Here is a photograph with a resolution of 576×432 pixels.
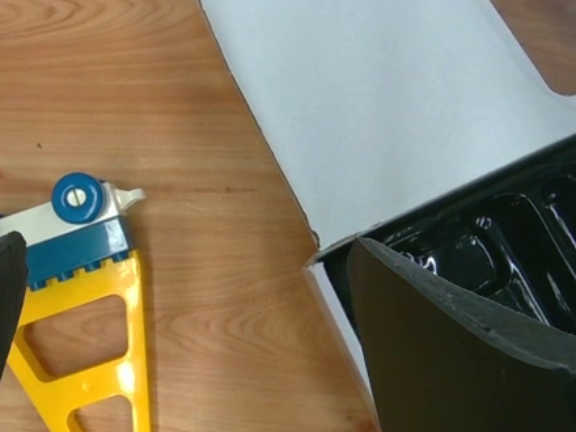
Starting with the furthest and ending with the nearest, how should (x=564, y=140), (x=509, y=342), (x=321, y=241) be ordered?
(x=564, y=140) → (x=321, y=241) → (x=509, y=342)

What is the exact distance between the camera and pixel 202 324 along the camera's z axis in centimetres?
33.3

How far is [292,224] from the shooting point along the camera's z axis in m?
0.35

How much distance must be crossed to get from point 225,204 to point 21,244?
21.0 centimetres

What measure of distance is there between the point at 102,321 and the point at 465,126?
0.23 m

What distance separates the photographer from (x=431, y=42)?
0.31 meters

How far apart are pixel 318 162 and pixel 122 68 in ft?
0.50

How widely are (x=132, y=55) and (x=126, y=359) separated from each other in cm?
19.0

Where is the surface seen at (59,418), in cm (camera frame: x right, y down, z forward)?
(-12.5, 11.1, 29.9)

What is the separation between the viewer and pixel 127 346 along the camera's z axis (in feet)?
1.00

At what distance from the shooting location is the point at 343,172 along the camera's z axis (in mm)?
292

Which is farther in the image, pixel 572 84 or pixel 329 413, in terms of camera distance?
pixel 329 413

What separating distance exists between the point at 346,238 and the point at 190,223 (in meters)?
0.10

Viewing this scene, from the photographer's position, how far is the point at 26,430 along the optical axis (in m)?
0.32

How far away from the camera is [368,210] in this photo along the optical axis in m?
0.29

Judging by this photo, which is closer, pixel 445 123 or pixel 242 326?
pixel 445 123

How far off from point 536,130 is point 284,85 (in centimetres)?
12.6

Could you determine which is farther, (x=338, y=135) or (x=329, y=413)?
(x=329, y=413)

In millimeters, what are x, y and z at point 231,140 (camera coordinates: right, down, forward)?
(-36, -47, 351)

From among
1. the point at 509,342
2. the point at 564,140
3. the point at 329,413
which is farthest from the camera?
the point at 329,413

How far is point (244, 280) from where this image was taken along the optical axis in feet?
1.11

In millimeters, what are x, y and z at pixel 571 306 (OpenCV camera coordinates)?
(138, 45, 310)

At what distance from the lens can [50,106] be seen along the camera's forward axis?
34.3 centimetres
